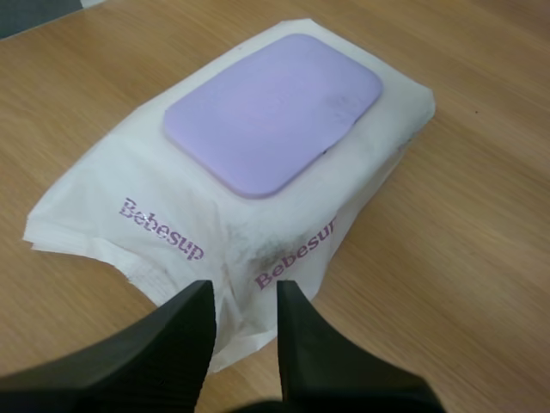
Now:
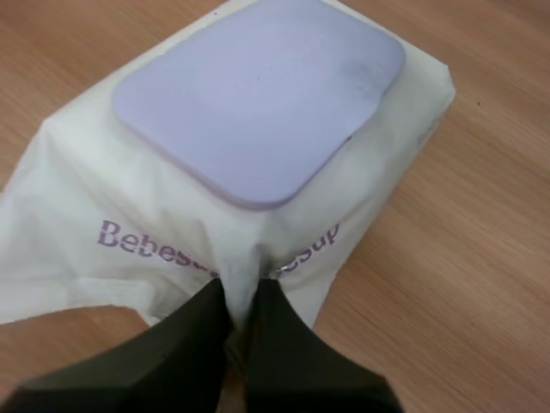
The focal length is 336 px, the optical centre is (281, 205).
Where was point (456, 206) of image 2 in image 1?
[446, 203]
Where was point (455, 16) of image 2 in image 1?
[460, 31]
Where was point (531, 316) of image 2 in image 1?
[506, 298]
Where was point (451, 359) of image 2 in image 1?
[429, 328]
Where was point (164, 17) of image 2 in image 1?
[199, 45]
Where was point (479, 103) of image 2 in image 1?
[476, 112]
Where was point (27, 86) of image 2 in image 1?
[95, 105]
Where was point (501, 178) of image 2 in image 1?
[491, 179]
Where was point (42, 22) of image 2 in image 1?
[105, 54]
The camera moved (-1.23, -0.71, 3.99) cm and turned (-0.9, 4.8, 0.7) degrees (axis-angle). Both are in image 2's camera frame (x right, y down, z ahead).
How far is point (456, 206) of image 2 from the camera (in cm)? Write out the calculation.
In image 1: (446, 203)
Lens distortion: small
Without the rotation = (446, 203) rotated by (0.9, -4.8, -0.7) degrees = (412, 196)
Shift in x = 412 - 456 = -44 px
Pixels from centre = 412 - 281 = 131 px
Depth = (focal length * move right - pixels from centre * move ahead) / shift = (336 * (-1.23) - 131 * 3.99) / (-44) = (-413.28 - 522.69) / (-44) = -935.97 / (-44) = 21.3 cm
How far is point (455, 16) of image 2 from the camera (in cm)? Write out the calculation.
In image 1: (460, 31)
Lens distortion: small
Without the rotation = (460, 31) rotated by (0.9, -4.8, -0.7) degrees = (425, 29)
Shift in x = 425 - 455 = -30 px
Pixels from centre = 425 - 281 = 144 px
Depth = (focal length * move right - pixels from centre * move ahead) / shift = (336 * (-1.23) - 144 * 3.99) / (-30) = (-413.28 - 574.56) / (-30) = -987.84 / (-30) = 32.9 cm
